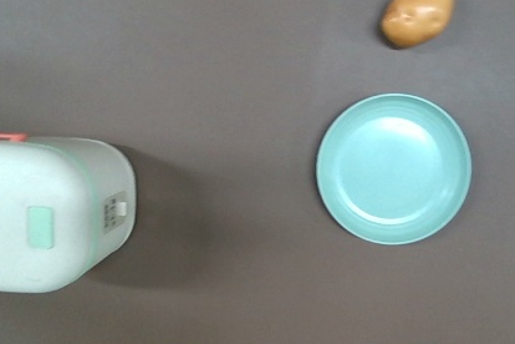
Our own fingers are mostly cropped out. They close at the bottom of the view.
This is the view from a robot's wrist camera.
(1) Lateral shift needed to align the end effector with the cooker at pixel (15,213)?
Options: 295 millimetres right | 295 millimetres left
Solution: 295 millimetres left
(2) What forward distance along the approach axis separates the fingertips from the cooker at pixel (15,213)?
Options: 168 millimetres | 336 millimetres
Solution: 336 millimetres
